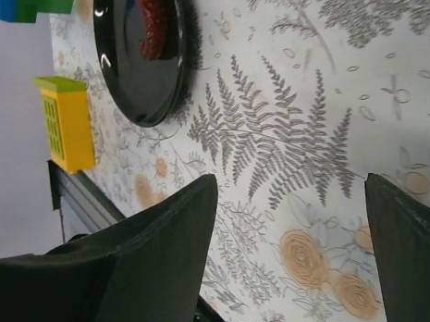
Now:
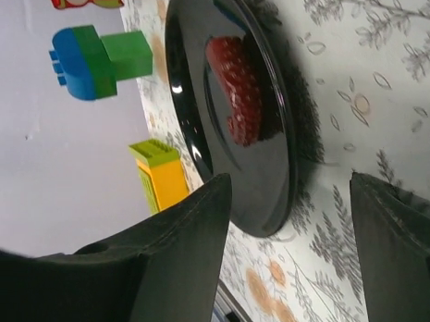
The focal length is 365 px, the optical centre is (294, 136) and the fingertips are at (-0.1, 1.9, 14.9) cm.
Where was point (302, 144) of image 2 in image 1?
[190, 58]
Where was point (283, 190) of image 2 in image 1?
[172, 90]
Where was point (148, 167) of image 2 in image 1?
[55, 92]
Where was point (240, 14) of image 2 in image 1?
out of view
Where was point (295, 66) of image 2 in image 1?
[192, 4]
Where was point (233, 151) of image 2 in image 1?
[138, 70]
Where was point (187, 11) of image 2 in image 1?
out of view
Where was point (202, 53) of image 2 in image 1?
out of view
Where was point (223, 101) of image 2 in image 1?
[139, 25]
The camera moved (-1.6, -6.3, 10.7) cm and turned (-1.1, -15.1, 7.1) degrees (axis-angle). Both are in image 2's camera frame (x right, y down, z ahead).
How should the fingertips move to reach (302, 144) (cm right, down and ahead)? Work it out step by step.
In image 1: (190, 58)
Lens distortion: small
Corrected for the turn = (190, 58) rotated by (1.1, 15.1, -7.1) degrees = (280, 61)
Parallax in y = 61 - 144 = -83 px
Pixels from centre = 61 - 136 = -75 px
Depth = (focal length · move down - pixels from centre · move ahead) / parallax = (365 · (-6.3) - (-75) · 10.7) / (-83) = (-2299.5 - (-802.5)) / (-83) = -1497 / (-83) = 18.0 cm
Right of the camera = (x - centre x) · depth / focal length = (302 - 294) · 18.0 / 365 = 0.4 cm
Down from the camera = (y - centre y) · depth / focal length = (144 - 136) · 18.0 / 365 = 0.4 cm
Offset = (right, down, depth) - fingertips = (0.4, 0.4, 18.0) - (-0.1, 1.9, 14.9) = (0.5, -1.5, 3.1) cm
Would the fingertips close on that exact spot? no
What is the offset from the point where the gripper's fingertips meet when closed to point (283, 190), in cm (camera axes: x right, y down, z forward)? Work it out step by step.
In image 1: (172, 90)
Lens distortion: small
Corrected for the turn = (172, 90) rotated by (1.1, 15.1, -7.1) degrees = (267, 94)
Parallax in y = 94 - 190 = -96 px
Pixels from centre = 94 - 136 = -42 px
Depth = (focal length · move down - pixels from centre · move ahead) / parallax = (365 · (-6.3) - (-42) · 10.7) / (-96) = (-2299.5 - (-449.4)) / (-96) = -1850.1 / (-96) = 19.3 cm
Right of the camera = (x - centre x) · depth / focal length = (283 - 294) · 19.3 / 365 = -0.6 cm
Down from the camera = (y - centre y) · depth / focal length = (190 - 136) · 19.3 / 365 = 2.9 cm
Offset = (right, down, depth) - fingertips = (-0.6, 2.9, 19.3) - (-0.1, 1.9, 14.9) = (-0.5, 1.0, 4.4) cm
Would the fingertips close on that exact spot? no
